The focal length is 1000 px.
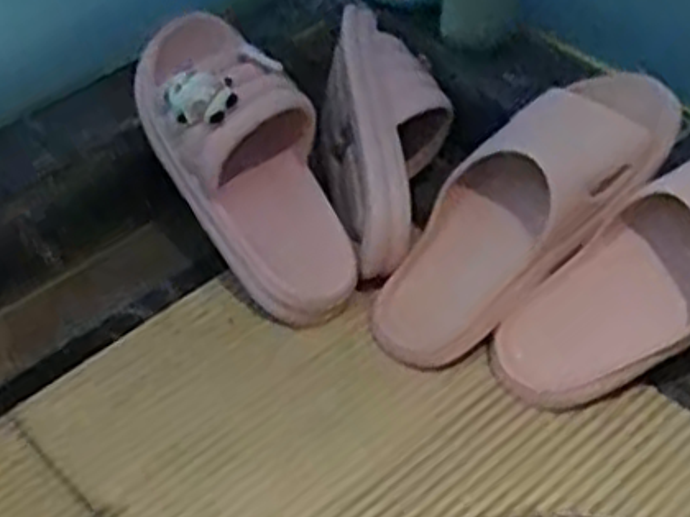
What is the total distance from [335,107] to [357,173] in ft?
0.29

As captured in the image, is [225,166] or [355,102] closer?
[225,166]

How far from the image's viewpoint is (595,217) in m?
0.71

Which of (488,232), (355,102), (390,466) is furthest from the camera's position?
(355,102)

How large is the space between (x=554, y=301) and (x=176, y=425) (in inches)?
10.65

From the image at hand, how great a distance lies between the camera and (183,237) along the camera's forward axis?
77.2 centimetres

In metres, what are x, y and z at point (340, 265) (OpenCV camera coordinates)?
(-0.004, 0.005, 0.750)

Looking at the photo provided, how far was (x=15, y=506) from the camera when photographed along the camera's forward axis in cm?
62.2

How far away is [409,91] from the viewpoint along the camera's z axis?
78.9cm

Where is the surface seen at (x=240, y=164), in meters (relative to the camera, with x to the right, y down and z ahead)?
(-0.076, -0.068, 0.729)

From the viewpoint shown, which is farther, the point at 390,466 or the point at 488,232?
the point at 488,232

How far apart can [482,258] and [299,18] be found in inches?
10.62

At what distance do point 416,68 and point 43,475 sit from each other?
415 mm

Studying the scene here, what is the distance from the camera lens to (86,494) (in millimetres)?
631

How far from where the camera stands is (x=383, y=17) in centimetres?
83.5

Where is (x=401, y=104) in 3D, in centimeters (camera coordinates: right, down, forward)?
(4.2, -11.7, 78.4)

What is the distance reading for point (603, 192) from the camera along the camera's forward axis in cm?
71.2

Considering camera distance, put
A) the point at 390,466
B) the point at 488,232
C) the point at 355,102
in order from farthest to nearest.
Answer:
the point at 355,102 > the point at 488,232 > the point at 390,466

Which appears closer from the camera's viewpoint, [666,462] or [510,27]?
[666,462]

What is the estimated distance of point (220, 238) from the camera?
74.3 centimetres

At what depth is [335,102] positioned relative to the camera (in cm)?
83.7

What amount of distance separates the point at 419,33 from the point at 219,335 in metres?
0.30

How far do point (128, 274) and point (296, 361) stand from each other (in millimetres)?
150
